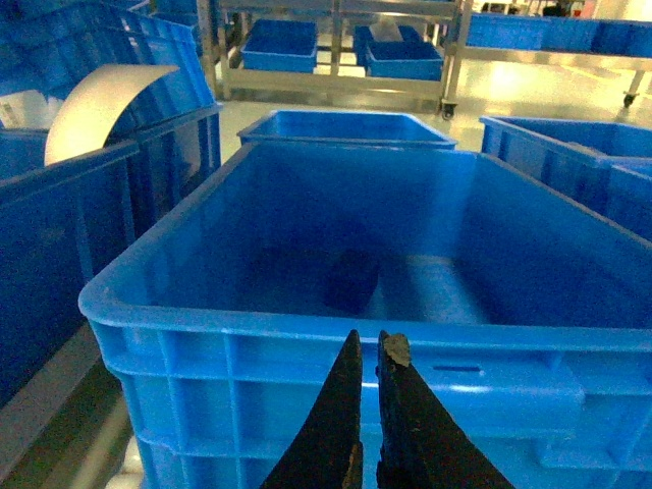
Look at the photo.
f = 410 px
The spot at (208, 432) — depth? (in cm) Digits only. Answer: 18.9
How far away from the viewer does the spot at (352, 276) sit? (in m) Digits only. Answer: 0.462
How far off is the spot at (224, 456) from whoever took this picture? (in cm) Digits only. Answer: 18.9
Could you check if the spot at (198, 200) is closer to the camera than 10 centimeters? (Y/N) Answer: N.
